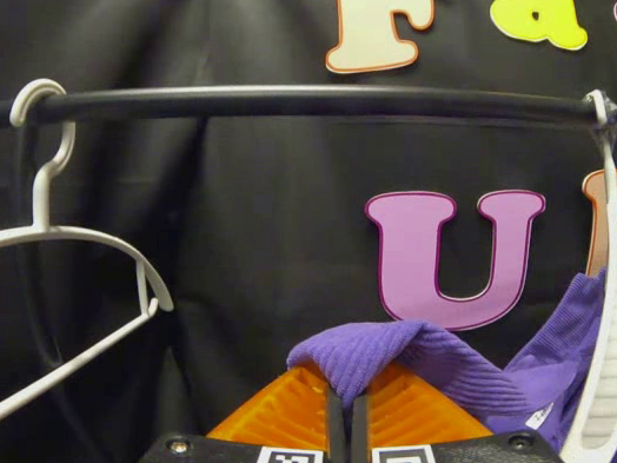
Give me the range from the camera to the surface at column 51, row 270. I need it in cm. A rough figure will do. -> 33
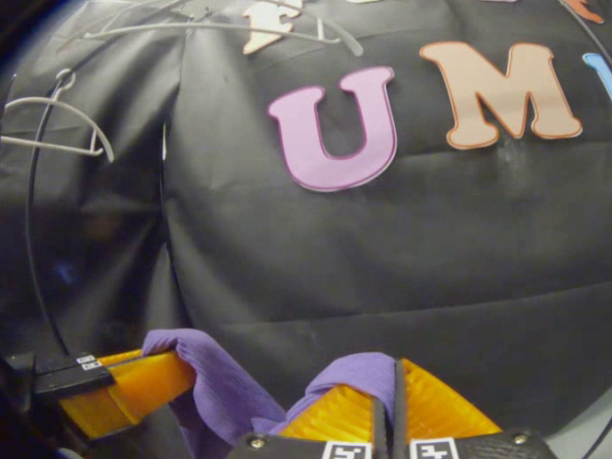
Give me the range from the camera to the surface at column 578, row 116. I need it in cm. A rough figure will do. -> 35
